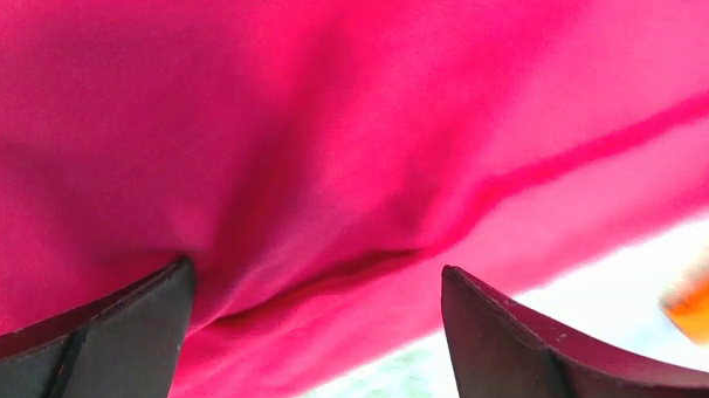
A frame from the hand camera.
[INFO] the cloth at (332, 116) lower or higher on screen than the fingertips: higher
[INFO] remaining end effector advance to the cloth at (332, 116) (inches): 1.1
